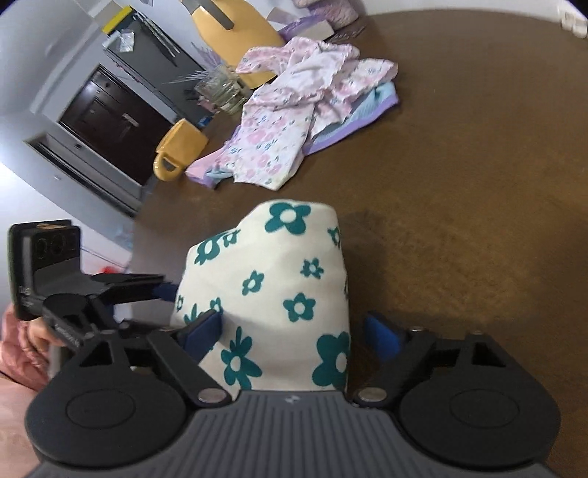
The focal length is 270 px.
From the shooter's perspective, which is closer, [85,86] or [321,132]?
[321,132]

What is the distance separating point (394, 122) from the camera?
0.24 metres

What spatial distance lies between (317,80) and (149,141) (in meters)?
4.48

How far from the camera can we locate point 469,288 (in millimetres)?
136

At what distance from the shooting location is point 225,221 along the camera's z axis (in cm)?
33.5

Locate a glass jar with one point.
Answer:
(221,88)

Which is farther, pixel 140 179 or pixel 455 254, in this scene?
pixel 140 179

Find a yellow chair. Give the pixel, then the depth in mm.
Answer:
[176,151], 522 mm

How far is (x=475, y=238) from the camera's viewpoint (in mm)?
147

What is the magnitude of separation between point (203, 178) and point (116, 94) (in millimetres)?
4417

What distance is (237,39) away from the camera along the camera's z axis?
1.469 feet

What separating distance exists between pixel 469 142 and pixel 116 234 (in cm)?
374.5

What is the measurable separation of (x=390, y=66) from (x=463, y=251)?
234mm

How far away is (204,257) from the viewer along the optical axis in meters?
0.17

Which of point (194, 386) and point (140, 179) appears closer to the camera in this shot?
point (194, 386)

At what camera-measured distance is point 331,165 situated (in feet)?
0.87

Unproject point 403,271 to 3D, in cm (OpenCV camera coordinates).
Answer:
(7.1, 1.4, 16.9)

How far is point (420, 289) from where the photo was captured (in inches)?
6.16

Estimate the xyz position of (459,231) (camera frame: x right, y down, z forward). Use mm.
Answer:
(108, -12, 156)
